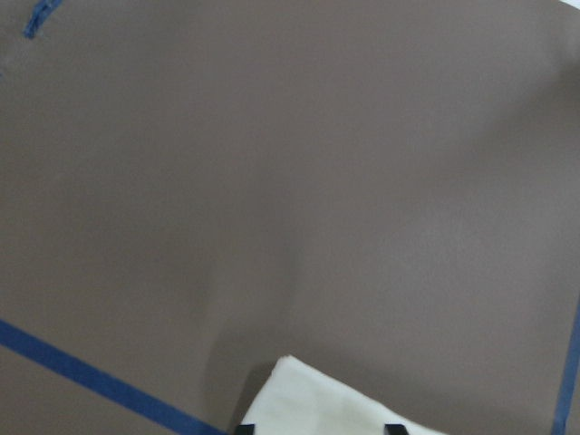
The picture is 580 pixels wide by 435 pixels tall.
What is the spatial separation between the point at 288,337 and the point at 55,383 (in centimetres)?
12.1

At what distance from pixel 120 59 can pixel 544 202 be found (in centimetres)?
30.6

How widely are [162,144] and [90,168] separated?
0.043 m

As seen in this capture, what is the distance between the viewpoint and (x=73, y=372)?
0.213 metres

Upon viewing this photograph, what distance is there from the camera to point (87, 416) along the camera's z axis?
0.685ft

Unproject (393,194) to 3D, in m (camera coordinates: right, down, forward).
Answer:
(0.068, -0.017, 0.279)

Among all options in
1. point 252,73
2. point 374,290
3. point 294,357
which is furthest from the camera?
point 252,73

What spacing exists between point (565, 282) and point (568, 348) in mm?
44

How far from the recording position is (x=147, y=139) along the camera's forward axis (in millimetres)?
253

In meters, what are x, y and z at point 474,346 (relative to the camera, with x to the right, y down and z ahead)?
(0.115, 0.079, 0.264)

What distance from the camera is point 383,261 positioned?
26.5cm

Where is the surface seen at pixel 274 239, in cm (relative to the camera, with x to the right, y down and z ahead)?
(-1.0, 1.2, 25.3)

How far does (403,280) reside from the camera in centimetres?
26.4

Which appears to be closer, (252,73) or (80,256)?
(80,256)

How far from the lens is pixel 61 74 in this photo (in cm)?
25.2

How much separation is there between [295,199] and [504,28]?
0.235m

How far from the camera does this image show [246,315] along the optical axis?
0.238m

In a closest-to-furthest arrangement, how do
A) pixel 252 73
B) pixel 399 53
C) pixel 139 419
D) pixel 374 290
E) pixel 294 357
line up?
pixel 139 419
pixel 294 357
pixel 374 290
pixel 252 73
pixel 399 53

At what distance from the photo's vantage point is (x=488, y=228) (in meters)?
0.288

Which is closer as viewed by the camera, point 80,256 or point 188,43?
point 80,256

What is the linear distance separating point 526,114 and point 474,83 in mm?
48

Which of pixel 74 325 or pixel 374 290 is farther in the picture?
pixel 374 290

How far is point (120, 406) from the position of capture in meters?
0.213
